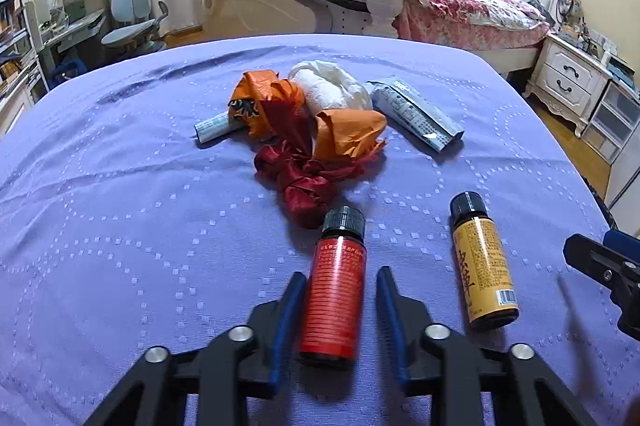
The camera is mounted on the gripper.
[request] Suppose a depth-based mist overlay is applied to the picture. Which of the small red bottle located at (335, 292) or the grey packet located at (415, 114) would be hidden less by the mist?
[reply] the small red bottle
[request] Would denying that the yellow bottle located at (480, 266) is to the left of the white wad located at (330, 90) be a mistake?
[reply] no
[request] Leaving out the nearer of the white wad located at (330, 90) and the yellow bottle located at (480, 266) to the camera, is the white wad located at (330, 90) the one left?
[reply] yes
[request] If the yellow bottle located at (480, 266) and the white wad located at (330, 90) were packed into a tray keeping their left-to-right order from the photo, which end would the white wad located at (330, 90) go in, left or right?
[reply] left
[request] If both were identical tools, which would look smaller to this wrist camera, the yellow bottle located at (480, 266) or the grey packet located at (415, 114)?
[reply] the grey packet
